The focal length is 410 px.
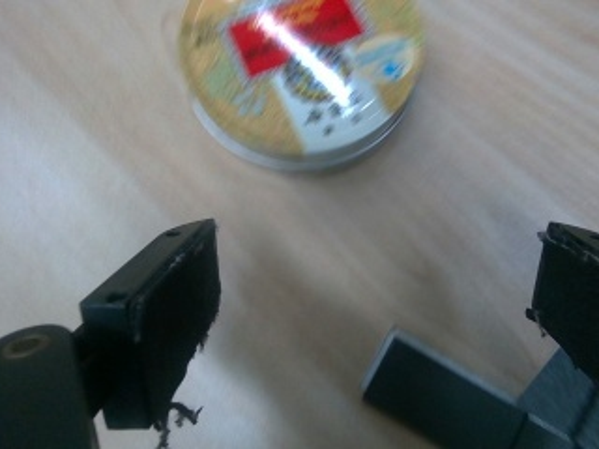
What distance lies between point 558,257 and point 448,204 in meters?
0.050

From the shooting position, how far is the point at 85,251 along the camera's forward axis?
133 mm

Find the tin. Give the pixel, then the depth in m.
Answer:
(302, 75), 0.112 m

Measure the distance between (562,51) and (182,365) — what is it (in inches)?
6.18

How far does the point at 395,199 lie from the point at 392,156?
0.015m

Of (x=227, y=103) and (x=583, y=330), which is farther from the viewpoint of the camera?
(x=227, y=103)

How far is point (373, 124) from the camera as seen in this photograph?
109mm

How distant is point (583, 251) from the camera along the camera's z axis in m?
0.074

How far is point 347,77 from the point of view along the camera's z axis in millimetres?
111

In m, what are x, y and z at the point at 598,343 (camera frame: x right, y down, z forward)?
(0.056, 0.022, 0.071)

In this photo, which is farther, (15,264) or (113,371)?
(15,264)

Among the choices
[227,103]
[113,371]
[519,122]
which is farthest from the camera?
[519,122]

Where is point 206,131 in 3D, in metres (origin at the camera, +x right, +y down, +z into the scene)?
(-0.030, -0.031, 0.138)

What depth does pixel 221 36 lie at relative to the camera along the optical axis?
11.7 cm

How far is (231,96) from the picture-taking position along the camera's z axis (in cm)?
11.3

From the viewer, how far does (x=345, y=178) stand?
133 mm

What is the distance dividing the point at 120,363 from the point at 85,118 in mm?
103

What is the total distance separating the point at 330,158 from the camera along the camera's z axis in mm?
112
